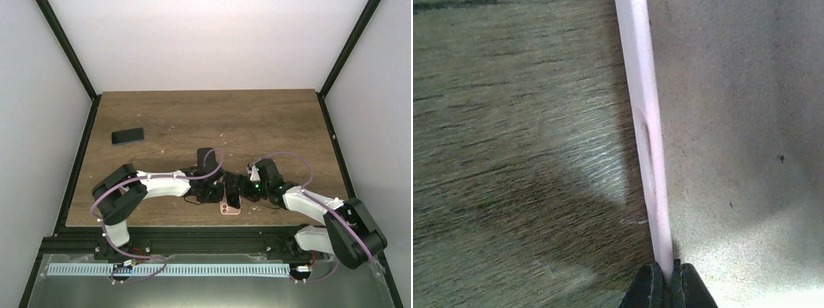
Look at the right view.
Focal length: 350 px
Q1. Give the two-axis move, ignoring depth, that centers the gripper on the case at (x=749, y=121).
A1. right by 2.4 cm, up by 3.9 cm

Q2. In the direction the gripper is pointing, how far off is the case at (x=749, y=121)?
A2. 2.5 cm

